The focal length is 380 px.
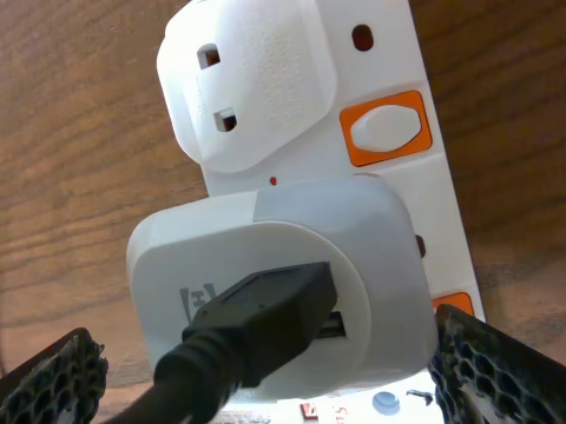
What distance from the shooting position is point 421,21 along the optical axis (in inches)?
4.57

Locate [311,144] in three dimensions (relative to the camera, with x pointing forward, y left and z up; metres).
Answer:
(0.102, -0.007, 0.018)

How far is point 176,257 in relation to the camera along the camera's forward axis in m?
0.081

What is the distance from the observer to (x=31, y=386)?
0.064 meters

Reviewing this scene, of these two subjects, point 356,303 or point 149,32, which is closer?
point 356,303

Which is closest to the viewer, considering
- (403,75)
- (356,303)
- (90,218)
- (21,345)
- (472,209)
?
(356,303)

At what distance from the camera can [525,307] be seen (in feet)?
0.396

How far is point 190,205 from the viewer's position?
86 mm

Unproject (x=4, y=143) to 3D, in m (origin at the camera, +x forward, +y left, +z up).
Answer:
(0.162, 0.127, 0.032)

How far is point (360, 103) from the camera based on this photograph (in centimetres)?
9.9

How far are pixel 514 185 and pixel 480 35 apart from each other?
4.4 centimetres

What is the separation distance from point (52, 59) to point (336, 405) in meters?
0.167

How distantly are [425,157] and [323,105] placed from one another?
0.029 m

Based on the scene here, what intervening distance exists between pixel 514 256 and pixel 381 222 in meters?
0.067

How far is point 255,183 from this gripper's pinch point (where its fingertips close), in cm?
4.5

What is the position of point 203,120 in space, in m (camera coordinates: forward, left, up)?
(0.105, 0.022, 0.026)

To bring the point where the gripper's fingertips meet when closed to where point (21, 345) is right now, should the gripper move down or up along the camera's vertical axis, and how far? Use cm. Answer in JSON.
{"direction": "down", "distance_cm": 3.2}

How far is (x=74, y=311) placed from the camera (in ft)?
0.544

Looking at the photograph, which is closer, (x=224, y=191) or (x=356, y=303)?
(x=356, y=303)

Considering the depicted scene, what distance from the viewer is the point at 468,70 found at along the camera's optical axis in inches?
4.52

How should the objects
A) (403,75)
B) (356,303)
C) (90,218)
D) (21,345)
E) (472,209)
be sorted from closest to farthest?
(356,303), (403,75), (472,209), (90,218), (21,345)

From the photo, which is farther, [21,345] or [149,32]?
[21,345]

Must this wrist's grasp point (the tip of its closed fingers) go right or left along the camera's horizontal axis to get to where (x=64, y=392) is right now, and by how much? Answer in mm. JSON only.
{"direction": "left", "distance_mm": 35}

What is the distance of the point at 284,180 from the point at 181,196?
0.180 ft

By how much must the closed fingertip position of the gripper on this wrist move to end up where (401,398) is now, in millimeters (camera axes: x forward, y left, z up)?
(13, -41, -17)

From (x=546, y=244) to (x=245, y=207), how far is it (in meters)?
0.092

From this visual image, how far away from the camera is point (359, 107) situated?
9.9 cm
